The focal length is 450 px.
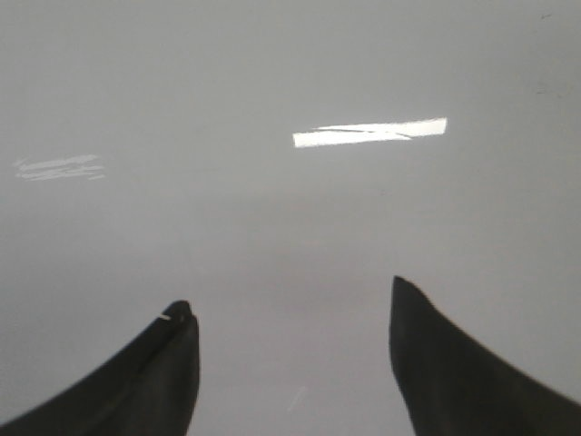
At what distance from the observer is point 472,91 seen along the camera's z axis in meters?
0.36

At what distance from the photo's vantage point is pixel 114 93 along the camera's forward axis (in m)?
0.39

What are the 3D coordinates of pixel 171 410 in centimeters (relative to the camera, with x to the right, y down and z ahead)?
(-2.4, 4.2, 9.3)

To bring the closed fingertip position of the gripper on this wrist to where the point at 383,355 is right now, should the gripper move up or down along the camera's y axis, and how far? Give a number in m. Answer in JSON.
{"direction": "down", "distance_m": 0.097}

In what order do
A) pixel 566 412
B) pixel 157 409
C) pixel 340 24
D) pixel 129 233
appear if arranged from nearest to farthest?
pixel 566 412 → pixel 157 409 → pixel 340 24 → pixel 129 233

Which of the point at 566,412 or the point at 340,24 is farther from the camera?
the point at 340,24

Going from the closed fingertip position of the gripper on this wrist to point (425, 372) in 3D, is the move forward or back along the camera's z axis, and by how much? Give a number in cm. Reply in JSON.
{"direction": "back", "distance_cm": 2.4}

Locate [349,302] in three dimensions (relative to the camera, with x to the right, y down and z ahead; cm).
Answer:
(5.4, 8.2, 38.9)

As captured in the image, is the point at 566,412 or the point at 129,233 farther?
the point at 129,233

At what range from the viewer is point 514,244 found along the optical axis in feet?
1.22

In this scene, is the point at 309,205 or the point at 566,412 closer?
the point at 566,412

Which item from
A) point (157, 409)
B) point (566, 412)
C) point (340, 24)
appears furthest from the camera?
point (340, 24)

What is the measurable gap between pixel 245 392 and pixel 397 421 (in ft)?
0.45

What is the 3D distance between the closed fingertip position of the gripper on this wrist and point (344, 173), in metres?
0.27

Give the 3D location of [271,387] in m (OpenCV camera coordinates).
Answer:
(-0.014, 0.163, 0.407)

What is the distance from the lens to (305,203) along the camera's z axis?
15.10 inches

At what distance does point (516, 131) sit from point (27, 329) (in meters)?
0.47

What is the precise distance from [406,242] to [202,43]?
241 mm

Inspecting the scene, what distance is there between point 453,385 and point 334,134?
311 millimetres

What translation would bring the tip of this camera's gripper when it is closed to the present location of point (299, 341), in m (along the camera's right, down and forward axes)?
(0.007, 0.087, 0.282)

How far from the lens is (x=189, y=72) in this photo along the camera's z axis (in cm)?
38.4

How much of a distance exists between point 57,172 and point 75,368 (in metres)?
0.18

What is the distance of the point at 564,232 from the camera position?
36.7 centimetres

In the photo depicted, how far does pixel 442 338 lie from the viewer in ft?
0.29

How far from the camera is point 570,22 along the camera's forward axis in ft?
1.15

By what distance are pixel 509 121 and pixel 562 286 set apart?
14.3 cm

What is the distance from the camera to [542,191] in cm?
36.4
